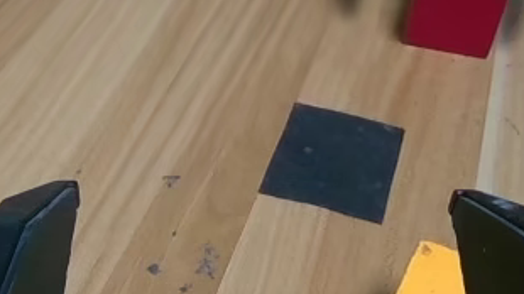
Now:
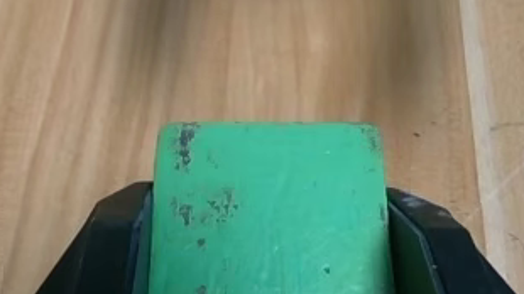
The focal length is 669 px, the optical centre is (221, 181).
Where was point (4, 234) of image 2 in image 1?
[175, 66]
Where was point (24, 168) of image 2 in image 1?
[194, 39]
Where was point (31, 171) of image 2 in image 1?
[198, 41]
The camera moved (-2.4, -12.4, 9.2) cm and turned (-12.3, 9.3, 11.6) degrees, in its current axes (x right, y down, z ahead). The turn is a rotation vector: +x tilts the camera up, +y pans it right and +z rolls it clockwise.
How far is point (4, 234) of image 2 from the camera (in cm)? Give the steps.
Same point in image 1: (175, 66)
Lens distortion: small
Without the rotation = (175, 66) rotated by (12.3, -9.3, -11.6) degrees = (18, -70)
Parallax in y = -70 − 234 = -304 px
Pixels from centre = -70 − 181 = -251 px
Depth = (focal length × move down − pixels from centre × move ahead) ÷ parallax = (669 × (-12.4) − (-251) × 9.2) ÷ (-304) = (-8295.6 − (-2309.2)) ÷ (-304) = -5986.4 ÷ (-304) = 19.7 cm
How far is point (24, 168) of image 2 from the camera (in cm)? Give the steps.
Same point in image 1: (194, 39)
Lens distortion: small
Without the rotation = (194, 39) rotated by (12.3, -9.3, -11.6) degrees = (31, -105)
Parallax in y = -105 − 168 = -273 px
Pixels from centre = -105 − 181 = -286 px
Depth = (focal length × move down − pixels from centre × move ahead) ÷ parallax = (669 × (-12.4) − (-286) × 9.2) ÷ (-273) = (-8295.6 − (-2631.2)) ÷ (-273) = -5664.4 ÷ (-273) = 20.7 cm
